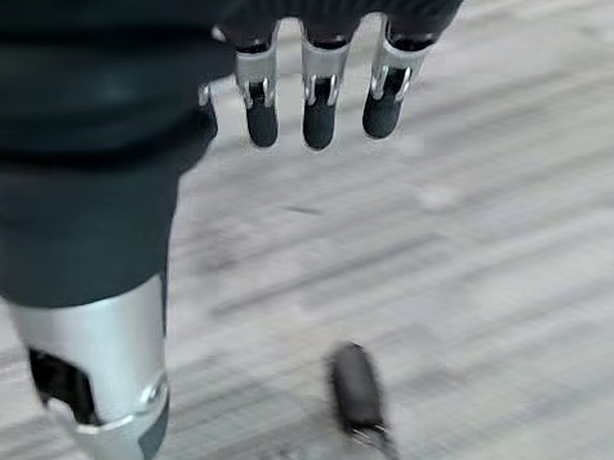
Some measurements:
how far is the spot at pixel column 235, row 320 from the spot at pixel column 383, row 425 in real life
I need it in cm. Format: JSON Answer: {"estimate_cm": 25}
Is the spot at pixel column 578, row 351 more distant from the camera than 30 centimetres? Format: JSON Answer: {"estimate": true}
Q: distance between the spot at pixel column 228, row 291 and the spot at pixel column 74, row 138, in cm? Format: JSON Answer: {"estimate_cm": 58}
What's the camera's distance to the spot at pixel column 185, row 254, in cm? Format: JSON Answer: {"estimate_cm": 63}
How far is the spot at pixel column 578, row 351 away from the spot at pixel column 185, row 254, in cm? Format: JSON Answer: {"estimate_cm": 60}
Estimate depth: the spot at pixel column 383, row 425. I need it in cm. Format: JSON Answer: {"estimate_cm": 54}
